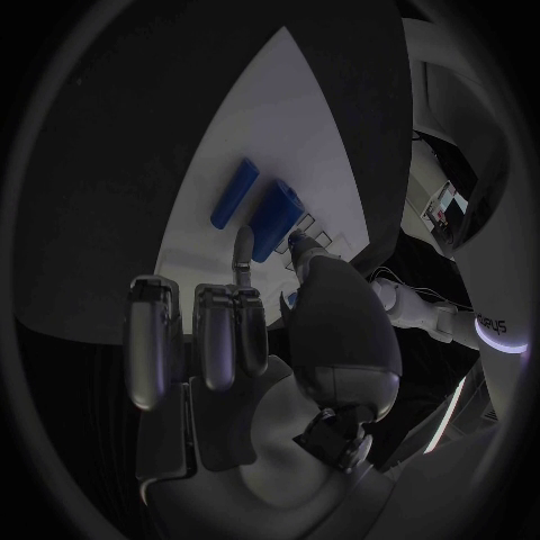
distance camera to the spot at <196, 191> (cm): 10
further back: the spot at <318, 214> or the spot at <236, 204>: spot at <318, 214>
farthest of the spot at <402, 271> and the spot at <295, 120>: spot at <402, 271>
the spot at <282, 200> depth (cm): 11
the spot at <186, 200> observed depth (cm): 11
